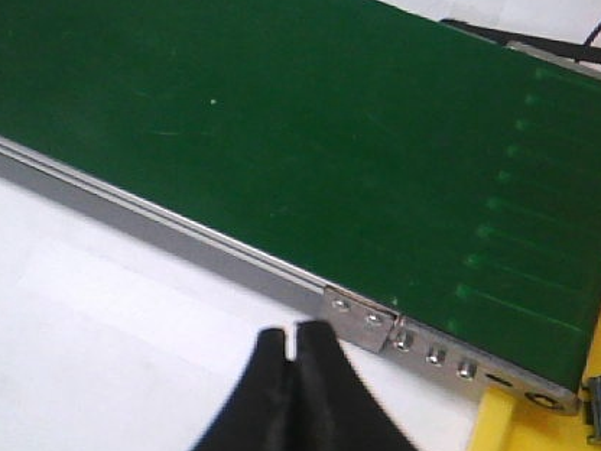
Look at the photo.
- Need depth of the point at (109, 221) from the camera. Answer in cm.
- 39.1 centimetres
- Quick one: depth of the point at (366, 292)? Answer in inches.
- 12.0 inches
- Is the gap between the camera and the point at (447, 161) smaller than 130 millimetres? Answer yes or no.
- no
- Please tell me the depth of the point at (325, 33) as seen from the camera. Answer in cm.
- 35.0 centimetres
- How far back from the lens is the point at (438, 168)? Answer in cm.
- 32.5 centimetres
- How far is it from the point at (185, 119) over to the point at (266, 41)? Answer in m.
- 0.058 metres
